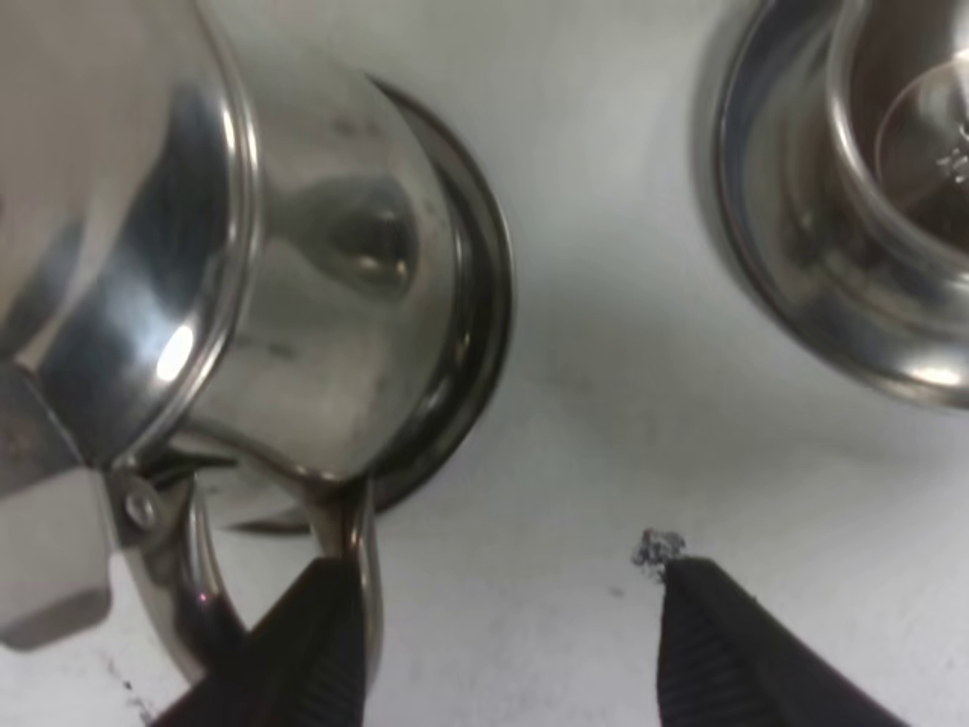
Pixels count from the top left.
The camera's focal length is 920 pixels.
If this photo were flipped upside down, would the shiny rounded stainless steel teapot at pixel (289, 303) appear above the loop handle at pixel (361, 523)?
no
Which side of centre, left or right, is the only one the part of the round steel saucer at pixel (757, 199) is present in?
right
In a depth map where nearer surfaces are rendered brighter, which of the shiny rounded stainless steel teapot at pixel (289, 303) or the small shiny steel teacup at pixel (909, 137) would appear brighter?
the shiny rounded stainless steel teapot
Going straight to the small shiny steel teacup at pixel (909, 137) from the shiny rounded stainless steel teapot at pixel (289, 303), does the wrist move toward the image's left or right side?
right
